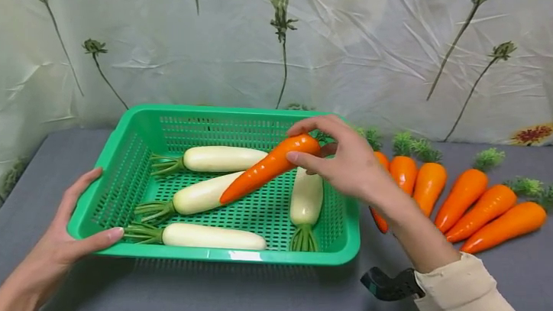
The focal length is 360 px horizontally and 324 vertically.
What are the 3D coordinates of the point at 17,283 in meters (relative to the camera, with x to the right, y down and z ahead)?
(-0.268, 0.147, 0.378)

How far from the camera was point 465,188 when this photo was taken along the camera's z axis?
55.8cm

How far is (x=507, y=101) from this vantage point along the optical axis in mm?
578

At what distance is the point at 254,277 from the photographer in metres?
0.498

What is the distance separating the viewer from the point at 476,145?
0.672 m

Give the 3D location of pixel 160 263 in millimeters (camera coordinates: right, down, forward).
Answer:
(-162, 168, 504)

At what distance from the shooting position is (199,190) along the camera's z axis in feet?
1.731

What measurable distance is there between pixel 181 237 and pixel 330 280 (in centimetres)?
21.6

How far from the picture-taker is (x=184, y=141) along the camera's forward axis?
24.04 inches

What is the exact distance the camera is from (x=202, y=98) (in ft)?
2.200

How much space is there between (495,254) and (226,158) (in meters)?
0.442

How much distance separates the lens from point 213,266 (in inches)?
19.76

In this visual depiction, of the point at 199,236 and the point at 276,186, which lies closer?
the point at 199,236

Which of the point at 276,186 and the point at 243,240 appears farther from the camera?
the point at 276,186

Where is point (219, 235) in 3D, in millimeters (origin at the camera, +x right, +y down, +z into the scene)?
(-78, 122, 493)

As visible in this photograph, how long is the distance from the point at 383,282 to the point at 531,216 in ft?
0.960

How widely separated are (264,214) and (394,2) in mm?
389

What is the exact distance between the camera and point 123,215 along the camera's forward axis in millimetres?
514

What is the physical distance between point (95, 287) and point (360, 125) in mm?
502

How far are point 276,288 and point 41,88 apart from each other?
537 millimetres
